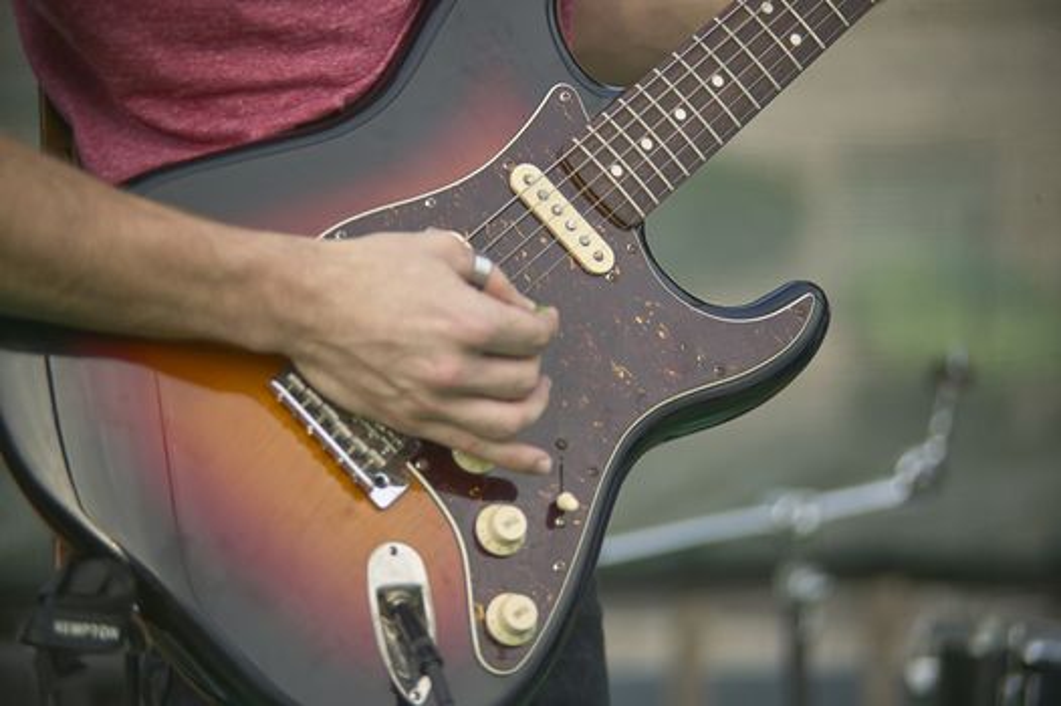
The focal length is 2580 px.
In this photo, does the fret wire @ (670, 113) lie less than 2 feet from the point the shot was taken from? No
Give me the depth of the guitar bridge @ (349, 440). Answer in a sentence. The depth is 4.0 feet.
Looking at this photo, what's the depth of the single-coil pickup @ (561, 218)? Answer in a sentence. The depth is 4.3 feet.
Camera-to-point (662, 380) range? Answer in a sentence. The depth is 4.2 feet.
